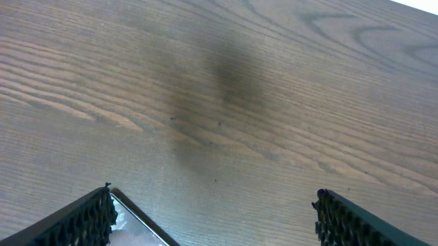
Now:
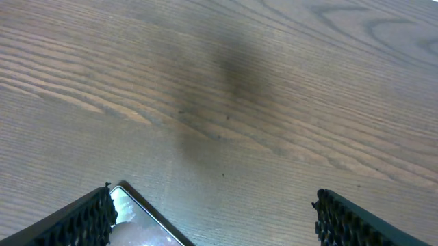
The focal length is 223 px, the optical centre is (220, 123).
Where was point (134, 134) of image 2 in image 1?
[126, 141]
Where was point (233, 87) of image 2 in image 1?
[225, 93]
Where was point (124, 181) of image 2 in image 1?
[116, 188]
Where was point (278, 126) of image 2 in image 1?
[269, 131]
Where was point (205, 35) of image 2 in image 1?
[197, 42]
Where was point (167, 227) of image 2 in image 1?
[159, 234]
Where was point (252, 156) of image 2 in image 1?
[244, 161]
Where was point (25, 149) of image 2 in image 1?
[14, 158]
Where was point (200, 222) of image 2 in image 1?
[193, 228]
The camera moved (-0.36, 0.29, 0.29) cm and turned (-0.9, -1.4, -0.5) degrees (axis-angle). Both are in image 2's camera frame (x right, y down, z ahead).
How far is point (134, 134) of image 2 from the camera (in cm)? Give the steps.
Same point in image 1: (126, 141)
Lens distortion: small
Corrected for the turn = (126, 141) rotated by (0.9, 1.4, 0.5) degrees = (132, 137)
Shift in y = 137 - 134 = 3 px, too small to triangulate
Depth by eye ≈ 27.2 cm
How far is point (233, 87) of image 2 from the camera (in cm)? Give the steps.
Same point in image 1: (225, 93)
Lens distortion: small
Corrected for the turn = (225, 93) rotated by (0.9, 1.4, 0.5) degrees = (231, 89)
Shift in x = 231 - 233 = -2 px, too small to triangulate
Depth by eye ≈ 30.8 cm
